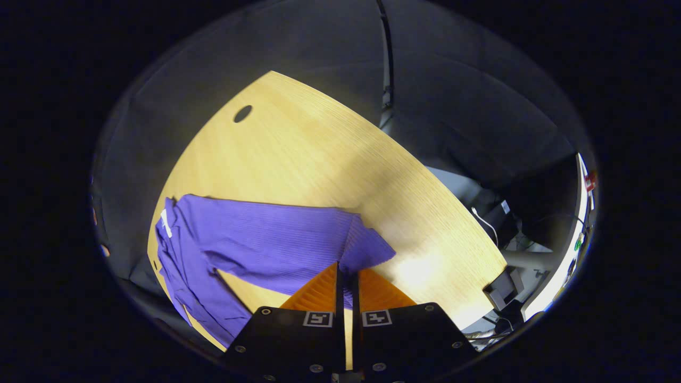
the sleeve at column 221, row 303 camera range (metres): 0.19
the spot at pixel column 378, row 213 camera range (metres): 0.19
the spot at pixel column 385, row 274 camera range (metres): 0.18
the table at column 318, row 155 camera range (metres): 0.22
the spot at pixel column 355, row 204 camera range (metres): 0.20
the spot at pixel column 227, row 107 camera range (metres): 0.32
